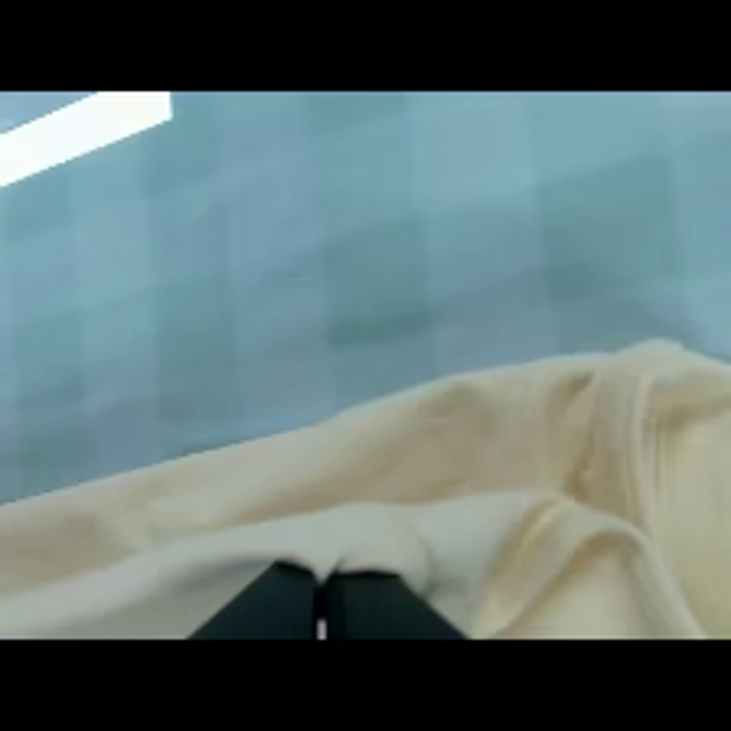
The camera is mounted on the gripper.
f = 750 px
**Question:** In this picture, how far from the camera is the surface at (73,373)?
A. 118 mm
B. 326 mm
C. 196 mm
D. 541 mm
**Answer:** B

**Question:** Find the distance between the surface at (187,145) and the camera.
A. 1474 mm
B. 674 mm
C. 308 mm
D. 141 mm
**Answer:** C

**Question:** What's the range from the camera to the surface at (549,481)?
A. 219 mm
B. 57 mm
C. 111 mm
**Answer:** A

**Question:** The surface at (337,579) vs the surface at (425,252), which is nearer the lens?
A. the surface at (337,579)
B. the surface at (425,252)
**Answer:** A

